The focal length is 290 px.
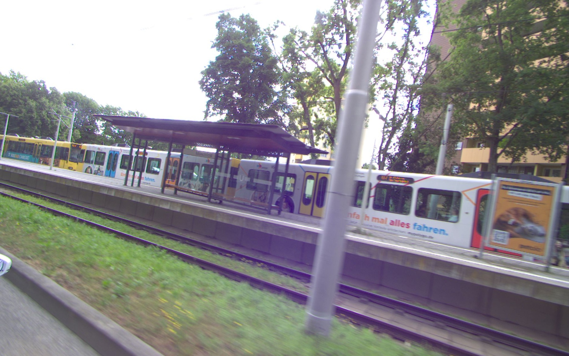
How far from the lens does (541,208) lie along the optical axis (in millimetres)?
7519

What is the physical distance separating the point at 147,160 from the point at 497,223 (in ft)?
68.9

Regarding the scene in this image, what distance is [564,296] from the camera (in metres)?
5.54

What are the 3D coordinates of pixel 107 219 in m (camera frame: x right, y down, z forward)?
(-6.93, 1.23, 11.34)

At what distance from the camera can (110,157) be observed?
24.2 metres

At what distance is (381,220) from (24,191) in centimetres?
1808

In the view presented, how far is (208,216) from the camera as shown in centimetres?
1013

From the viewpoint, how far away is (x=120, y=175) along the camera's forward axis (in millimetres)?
22883

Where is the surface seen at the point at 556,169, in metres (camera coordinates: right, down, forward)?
(25.26, -1.49, 27.24)

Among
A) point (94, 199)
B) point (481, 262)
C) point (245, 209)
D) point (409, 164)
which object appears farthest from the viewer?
point (409, 164)

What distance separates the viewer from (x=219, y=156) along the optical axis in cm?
1418

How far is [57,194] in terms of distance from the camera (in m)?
16.4

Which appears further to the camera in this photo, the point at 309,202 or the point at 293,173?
the point at 309,202

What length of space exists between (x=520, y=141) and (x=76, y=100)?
3724 inches

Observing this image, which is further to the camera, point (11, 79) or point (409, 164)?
point (11, 79)

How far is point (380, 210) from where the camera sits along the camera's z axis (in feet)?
45.3

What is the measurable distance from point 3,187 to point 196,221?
1321cm

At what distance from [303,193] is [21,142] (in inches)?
1367

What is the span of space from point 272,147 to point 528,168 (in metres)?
30.6

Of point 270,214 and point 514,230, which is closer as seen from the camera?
point 514,230

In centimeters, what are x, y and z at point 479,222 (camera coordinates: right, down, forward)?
(681, 122, 1029)

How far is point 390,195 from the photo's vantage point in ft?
47.8

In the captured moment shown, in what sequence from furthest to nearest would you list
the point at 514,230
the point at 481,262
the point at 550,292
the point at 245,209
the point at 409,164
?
the point at 409,164
the point at 245,209
the point at 514,230
the point at 481,262
the point at 550,292
